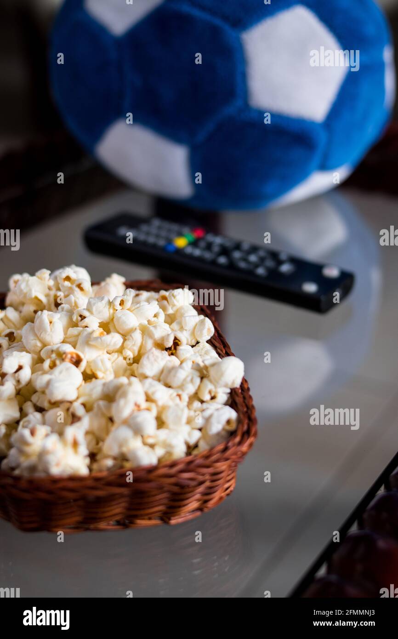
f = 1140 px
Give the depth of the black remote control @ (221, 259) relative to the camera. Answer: 74 cm or so.
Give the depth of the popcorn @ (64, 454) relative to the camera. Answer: 51 cm or so.
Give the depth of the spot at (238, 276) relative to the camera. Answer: 72 cm or so.
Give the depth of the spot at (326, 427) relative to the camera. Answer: 62 cm or so.
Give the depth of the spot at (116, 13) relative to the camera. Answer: 73 cm or so.
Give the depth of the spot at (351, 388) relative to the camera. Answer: 65 cm or so.
